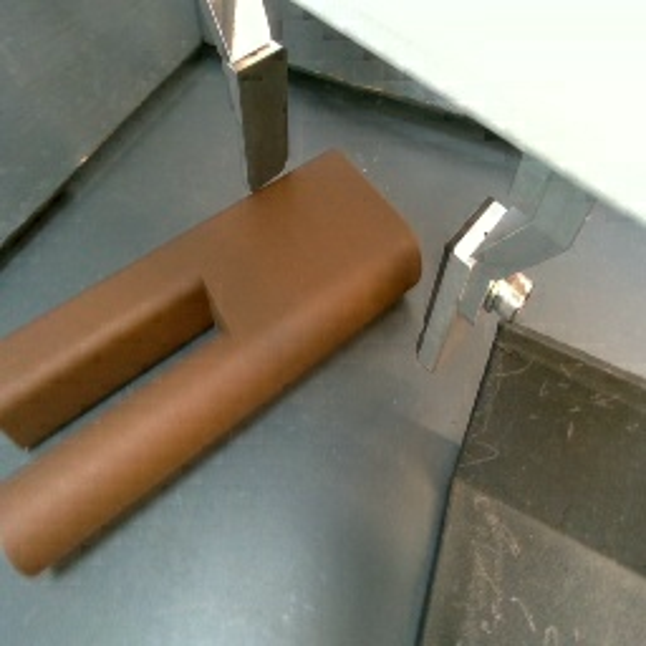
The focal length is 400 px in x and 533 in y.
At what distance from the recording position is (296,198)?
6.44 inches

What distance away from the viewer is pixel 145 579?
0.121 meters

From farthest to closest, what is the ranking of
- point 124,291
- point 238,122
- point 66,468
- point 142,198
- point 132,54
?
point 132,54 > point 142,198 > point 238,122 > point 124,291 > point 66,468

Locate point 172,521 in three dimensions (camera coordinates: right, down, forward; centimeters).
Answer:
(-4.7, 4.8, 12.9)

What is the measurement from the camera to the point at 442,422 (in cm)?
14.3

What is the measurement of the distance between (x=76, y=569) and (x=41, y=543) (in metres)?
0.018

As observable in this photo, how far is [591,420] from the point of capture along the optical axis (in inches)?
4.38

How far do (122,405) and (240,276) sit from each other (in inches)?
2.01

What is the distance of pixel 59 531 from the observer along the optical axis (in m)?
0.111

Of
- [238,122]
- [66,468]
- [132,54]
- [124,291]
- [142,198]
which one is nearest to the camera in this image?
[66,468]

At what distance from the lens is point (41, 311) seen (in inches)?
6.68

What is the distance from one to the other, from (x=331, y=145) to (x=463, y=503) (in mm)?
156

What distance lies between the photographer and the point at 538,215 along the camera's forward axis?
0.317ft

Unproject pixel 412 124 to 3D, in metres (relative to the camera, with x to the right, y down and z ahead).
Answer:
(0.056, -0.087, 0.226)

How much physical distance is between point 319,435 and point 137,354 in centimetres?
7.0

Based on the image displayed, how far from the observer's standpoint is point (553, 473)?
0.383ft

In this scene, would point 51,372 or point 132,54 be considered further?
point 132,54

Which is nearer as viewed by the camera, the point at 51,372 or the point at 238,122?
the point at 51,372

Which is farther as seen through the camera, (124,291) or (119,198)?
(119,198)

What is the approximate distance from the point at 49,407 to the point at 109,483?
0.038 metres

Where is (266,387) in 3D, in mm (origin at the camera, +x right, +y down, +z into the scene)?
(-16, 15, 132)

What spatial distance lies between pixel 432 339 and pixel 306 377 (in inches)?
1.91

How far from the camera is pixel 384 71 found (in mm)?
223
